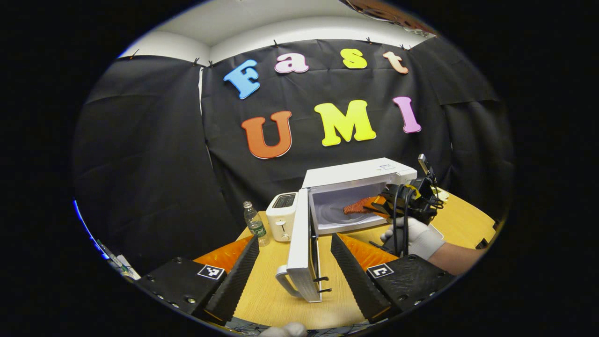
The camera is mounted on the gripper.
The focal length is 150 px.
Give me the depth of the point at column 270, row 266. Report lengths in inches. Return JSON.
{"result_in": 15.1}
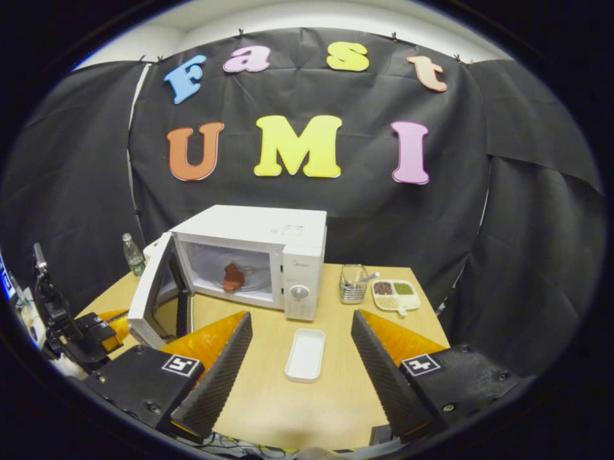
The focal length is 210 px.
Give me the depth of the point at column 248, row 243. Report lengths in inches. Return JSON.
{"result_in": 18.0}
